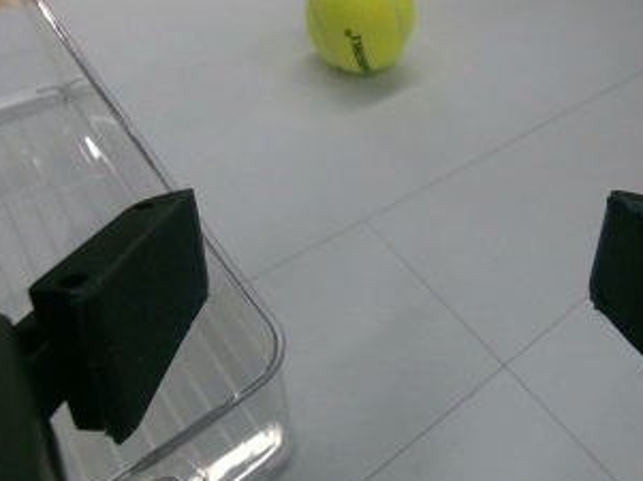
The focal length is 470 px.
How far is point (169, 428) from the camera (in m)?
0.158
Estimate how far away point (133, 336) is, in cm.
7.4
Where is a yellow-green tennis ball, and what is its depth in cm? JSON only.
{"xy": [357, 26], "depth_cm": 25.7}
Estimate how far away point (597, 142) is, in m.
0.277
